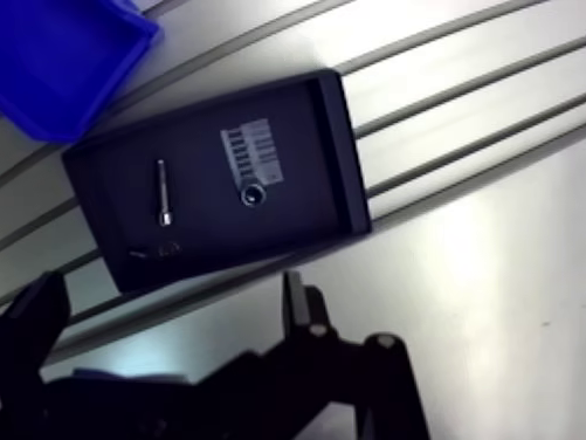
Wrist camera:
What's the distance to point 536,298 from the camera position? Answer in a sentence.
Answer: It's roughly 0.406 m from the lens.
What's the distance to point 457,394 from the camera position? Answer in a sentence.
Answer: It's roughly 0.452 m from the lens.
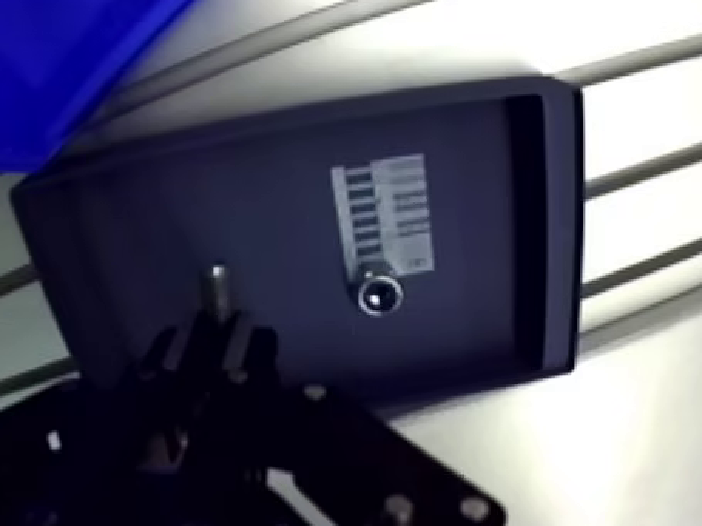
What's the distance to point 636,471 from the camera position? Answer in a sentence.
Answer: It's roughly 0.311 m from the lens.
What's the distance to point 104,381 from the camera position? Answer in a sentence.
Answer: It's roughly 0.233 m from the lens.
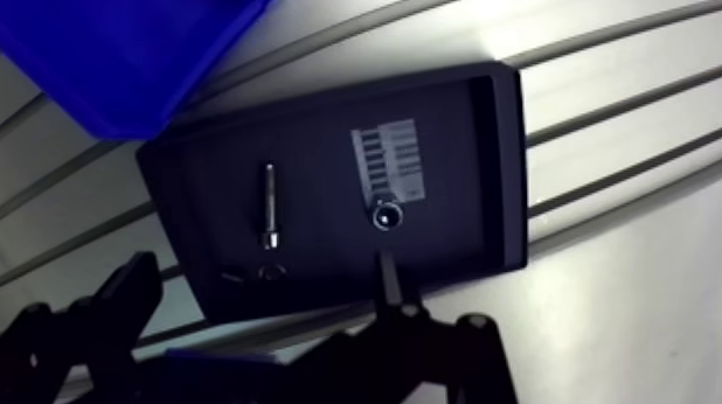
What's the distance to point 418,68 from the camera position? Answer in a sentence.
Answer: It's roughly 0.241 m from the lens.
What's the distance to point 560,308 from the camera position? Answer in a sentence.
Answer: It's roughly 0.310 m from the lens.
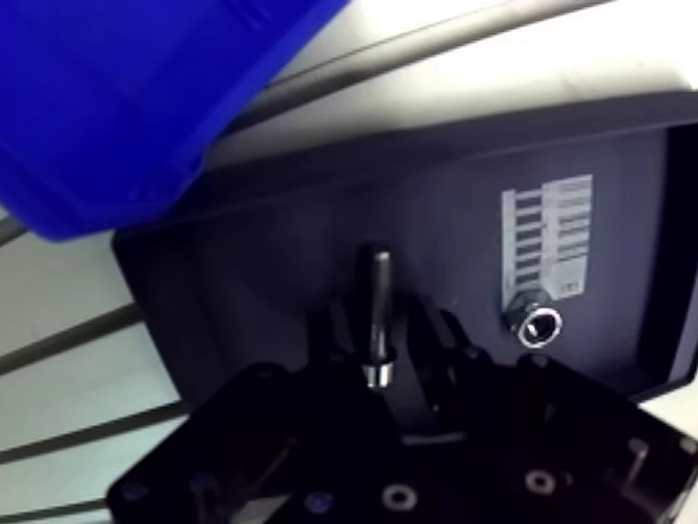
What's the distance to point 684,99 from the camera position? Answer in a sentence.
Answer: It's roughly 0.156 m from the lens.
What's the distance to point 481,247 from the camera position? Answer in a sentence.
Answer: It's roughly 0.180 m from the lens.
